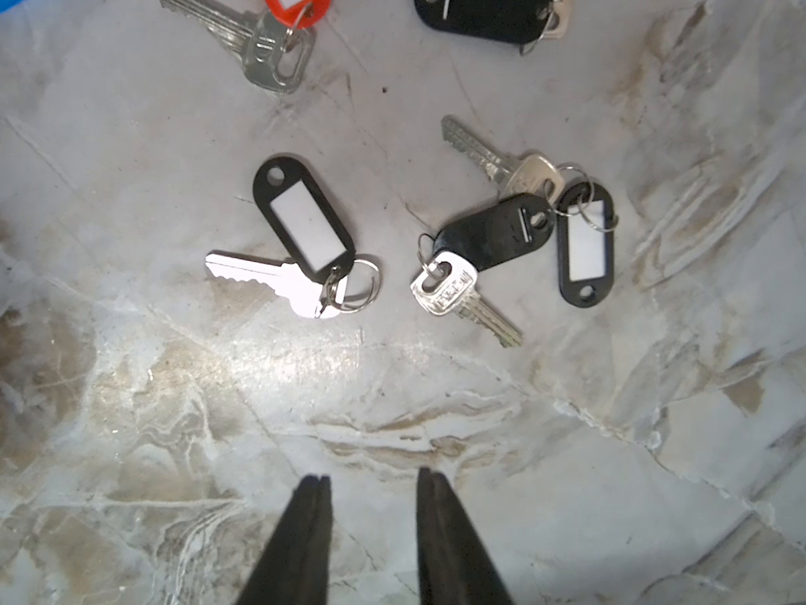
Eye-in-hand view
- Is the target, the black-tagged key located at (306,218), left or right of where the fingers are?
- Looks like left.
- Along the gripper's pointing direction, how far is the fingertip plane from the black-tagged key located at (306,218)?
- Around 8.8 cm forward.
